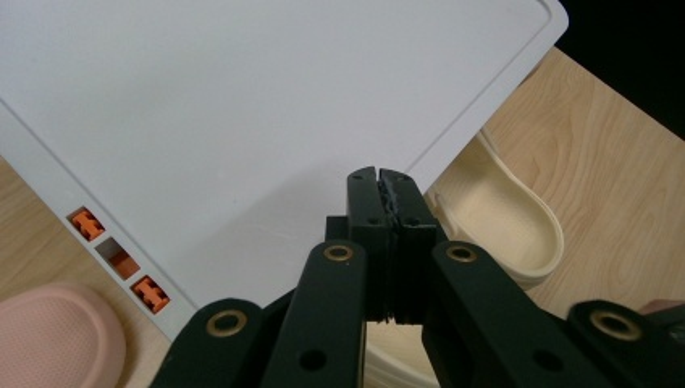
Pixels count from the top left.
Behind the spot at column 62, row 317, at a greater camera distance, sits the spot at column 590, row 138, by 20.5 cm.
Between the spot at column 327, row 80 and the cream slipper @ column 506, row 222, the object deeper in the scene is the cream slipper @ column 506, row 222.
In this image, the depth of the pink slipper @ column 55, row 332 is roughly 19.9 cm.
From the lens, the spot at column 147, row 177 is about 13.9 cm away.
The cream slipper @ column 506, row 222 and the pink slipper @ column 55, row 332 are 34.1 cm apart.
Relative to the camera, the spot at column 446, row 185 sits at a depth of 32.5 cm.
Ranking the spot at column 312, row 160 and the spot at column 50, row 296 by depth, the farther comes out as the spot at column 50, row 296.
